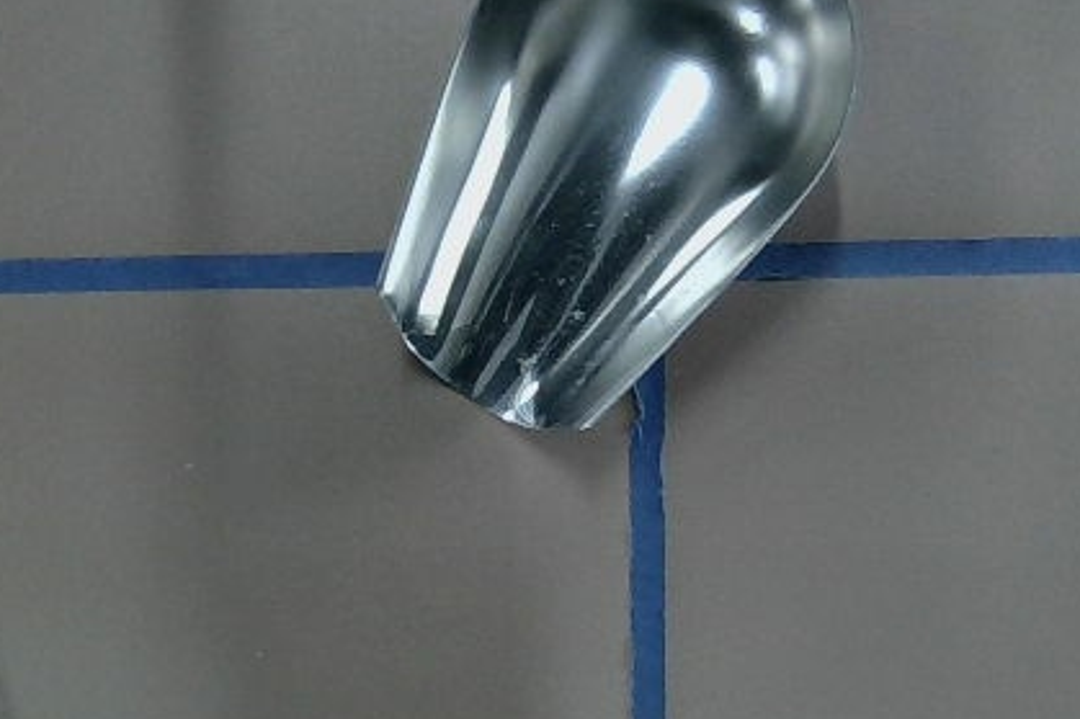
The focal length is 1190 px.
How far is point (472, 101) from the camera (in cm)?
30.7
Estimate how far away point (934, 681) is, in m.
0.327
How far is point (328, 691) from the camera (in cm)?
34.3
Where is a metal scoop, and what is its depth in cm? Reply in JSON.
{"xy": [625, 135], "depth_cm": 31.0}
